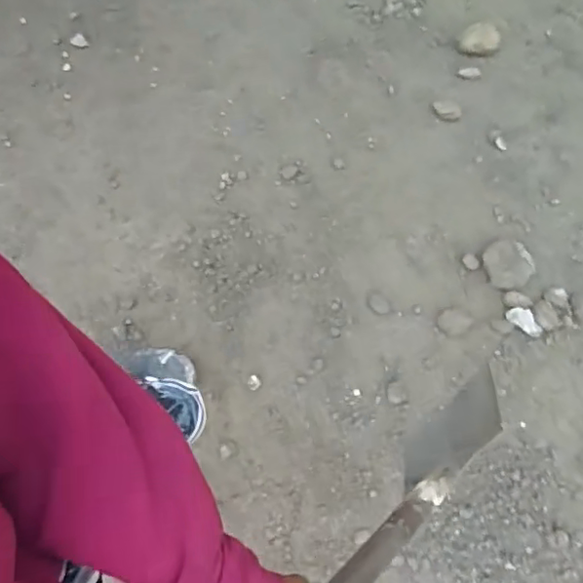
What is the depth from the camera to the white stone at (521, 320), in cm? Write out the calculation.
Opposite edges: (508, 310), (541, 334)
True size parallel to the image plane ≈ 9.4 cm
Size in the image = √((541 - 508)² + (334 - 310)²) = 41 px
Focal length ≈ 580 px
Distance from the camera = focal length × true size / size in the image = 580 × 9.4 / 41 = 133.0 cm
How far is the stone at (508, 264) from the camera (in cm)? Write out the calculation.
Opposite edges: (482, 264), (535, 264)
True size parallel to the image plane ≈ 12.2 cm
Size in the image = 535 - 482 = 53 px
Distance from the camera = focal length × true size / size in the image = 580 × 12.2 / 53 = 133.5 cm
